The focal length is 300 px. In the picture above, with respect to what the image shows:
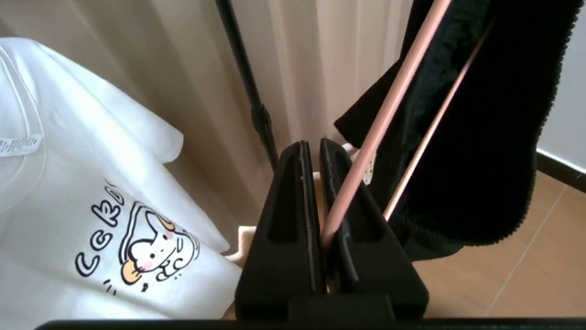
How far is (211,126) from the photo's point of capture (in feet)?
2.447

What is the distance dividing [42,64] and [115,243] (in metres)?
0.262

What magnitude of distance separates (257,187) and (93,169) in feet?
2.110

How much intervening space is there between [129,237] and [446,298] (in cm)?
103.7

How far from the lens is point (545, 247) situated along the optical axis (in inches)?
42.30

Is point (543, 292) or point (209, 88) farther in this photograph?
point (543, 292)

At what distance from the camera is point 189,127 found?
2.488ft

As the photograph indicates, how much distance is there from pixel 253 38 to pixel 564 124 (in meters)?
1.176

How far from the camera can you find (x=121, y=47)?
1.849 ft

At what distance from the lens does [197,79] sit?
651 mm

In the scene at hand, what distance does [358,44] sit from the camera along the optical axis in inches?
40.05

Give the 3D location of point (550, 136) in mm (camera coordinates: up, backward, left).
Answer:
(108, -1164, -1013)

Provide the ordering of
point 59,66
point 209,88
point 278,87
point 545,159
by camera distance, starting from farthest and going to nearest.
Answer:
point 545,159 → point 278,87 → point 209,88 → point 59,66

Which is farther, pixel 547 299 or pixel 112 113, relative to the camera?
pixel 547 299

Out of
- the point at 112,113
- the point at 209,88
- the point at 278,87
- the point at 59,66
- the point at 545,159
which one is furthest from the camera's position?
the point at 545,159

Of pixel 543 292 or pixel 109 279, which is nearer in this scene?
pixel 109 279

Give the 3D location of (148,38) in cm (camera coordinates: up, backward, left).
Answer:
(23.0, -54.4, 26.3)

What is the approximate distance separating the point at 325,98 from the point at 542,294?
98.4 cm

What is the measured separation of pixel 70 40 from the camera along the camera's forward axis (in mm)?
488

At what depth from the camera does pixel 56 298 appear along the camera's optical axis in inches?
12.12

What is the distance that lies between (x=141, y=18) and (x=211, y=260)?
494mm

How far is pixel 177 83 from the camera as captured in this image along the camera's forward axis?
63.6 centimetres

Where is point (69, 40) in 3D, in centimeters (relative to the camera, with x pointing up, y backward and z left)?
(20.2, -48.6, 36.7)
